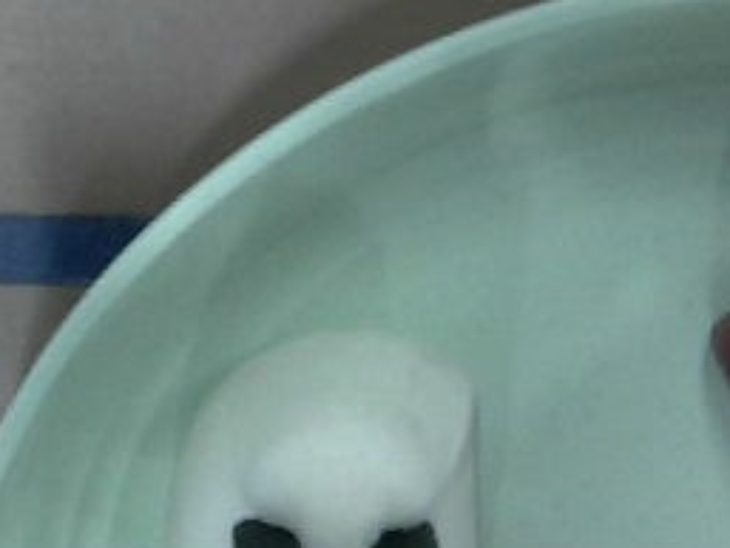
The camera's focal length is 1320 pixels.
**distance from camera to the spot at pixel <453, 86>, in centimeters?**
approximately 14.6 cm

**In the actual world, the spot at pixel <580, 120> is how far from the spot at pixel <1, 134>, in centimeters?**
approximately 7.3 cm

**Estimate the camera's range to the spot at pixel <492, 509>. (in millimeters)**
approximately 187 mm

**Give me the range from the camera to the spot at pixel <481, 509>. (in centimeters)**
approximately 18.7 cm

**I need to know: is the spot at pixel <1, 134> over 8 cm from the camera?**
yep

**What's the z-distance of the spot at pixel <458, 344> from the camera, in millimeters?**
approximately 177 mm

